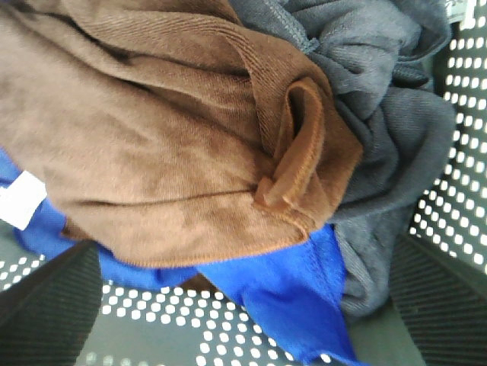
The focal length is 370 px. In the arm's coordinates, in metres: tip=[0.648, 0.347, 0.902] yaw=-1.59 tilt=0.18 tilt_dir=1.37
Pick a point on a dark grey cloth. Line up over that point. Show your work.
Dark grey cloth: pixel (388, 152)
Where the gripper would land: (272, 160)
Offset right in the picture ≈ 0.064 m
Offset up in the picture ≈ 0.010 m
Picture right, in the arm's axes = (cos(yaw), sin(yaw)) = (cos(-1.59), sin(-1.59)) = (-0.019, -1.000)
Picture up, in the arm's axes = (-sin(yaw), cos(yaw)) = (1.000, -0.019)
Move = offset right × picture right + offset up × picture up = 0.064 × (-0.019, -1.000) + 0.010 × (1.000, -0.019) = (0.009, -0.064) m
Goal = tip + move = (0.648, 0.347) + (0.009, -0.064) = (0.657, 0.283) m
Distance to move = √(0.009² + (-0.064)²) = 0.065 m
Lined up before the move (within 0.02 m)? 0.065 ≥ 0.02, so no
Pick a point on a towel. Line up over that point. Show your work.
Towel: pixel (168, 146)
Where the gripper would land: (272, 160)
Offset right in the picture ≈ -0.060 m
Offset up in the picture ≈ 0.009 m
Picture right, in the arm's axes = (cos(yaw), sin(yaw)) = (cos(-1.59), sin(-1.59)) = (-0.019, -1.000)
Picture up, in the arm's axes = (-sin(yaw), cos(yaw)) = (1.000, -0.019)
Move = offset right × picture right + offset up × picture up = -0.060 × (-0.019, -1.000) + 0.009 × (1.000, -0.019) = (0.010, 0.060) m
Goal = tip + move = (0.648, 0.347) + (0.010, 0.060) = (0.658, 0.407) m
Distance to move = √(0.010² + 0.060²) = 0.061 m
Lined up before the move (within 0.02 m)? 0.061 ≥ 0.02, so no
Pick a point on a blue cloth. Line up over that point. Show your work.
Blue cloth: pixel (281, 290)
Where the gripper would land: (272, 160)
Offset right in the picture ≈ 0.011 m
Offset up in the picture ≈ -0.086 m
Picture right, in the arm's axes = (cos(yaw), sin(yaw)) = (cos(-1.59), sin(-1.59)) = (-0.019, -1.000)
Picture up, in the arm's axes = (-sin(yaw), cos(yaw)) = (1.000, -0.019)
Move = offset right × picture right + offset up × picture up = 0.011 × (-0.019, -1.000) + (-0.086) × (1.000, -0.019) = (-0.086, -0.009) m
Goal = tip + move = (0.648, 0.347) + (-0.086, -0.009) = (0.562, 0.338) m
Distance to move = √((-0.086)² + (-0.009)²) = 0.086 m
Lined up before the move (within 0.02 m)? 0.086 ≥ 0.02, so no
